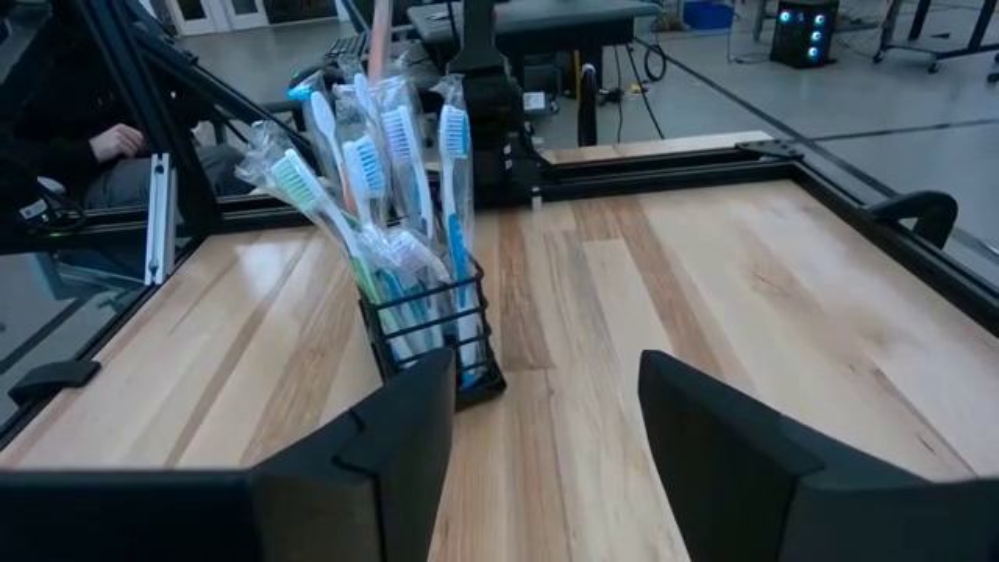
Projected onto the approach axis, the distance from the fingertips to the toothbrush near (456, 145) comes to 22.0 cm.
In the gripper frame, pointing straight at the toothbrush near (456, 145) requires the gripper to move up.
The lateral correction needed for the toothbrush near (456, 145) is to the left.
